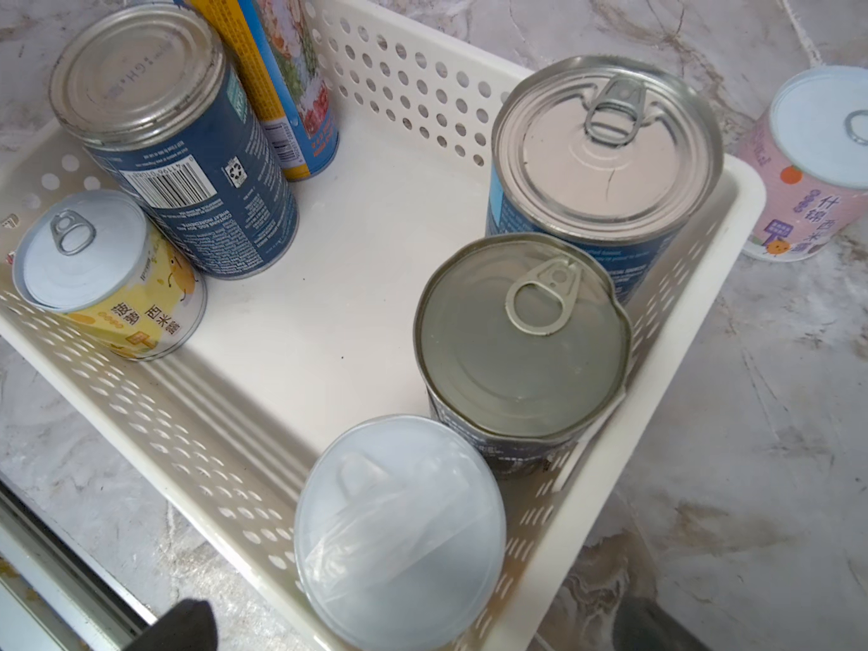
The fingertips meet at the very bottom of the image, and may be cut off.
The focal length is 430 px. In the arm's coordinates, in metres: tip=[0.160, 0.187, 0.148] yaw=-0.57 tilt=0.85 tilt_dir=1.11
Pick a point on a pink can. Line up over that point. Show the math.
Pink can: at (818, 178)
Spot straight below the gripper: (437, 601)
Error right in the picture ≈ 0.189 m
Error up in the picture ≈ 0.178 m
Picture right, in the arm's axes = (cos(yaw), sin(yaw)) = (cos(-0.57), sin(-0.57)) = (0.842, -0.540)
Picture up, in the arm's axes = (-sin(yaw), cos(yaw)) = (0.540, 0.842)
Move = error right × picture right + error up × picture up = 0.189 × (0.842, -0.540) + 0.178 × (0.540, 0.842) = (0.255, 0.048) m
New position = tip + move = (0.160, 0.187) + (0.255, 0.048) = (0.415, 0.235) m
Distance to move = √(0.255² + 0.048²) = 0.259 m
Lined up before the move (within 0.02 m)? 0.259 ≥ 0.02, so no
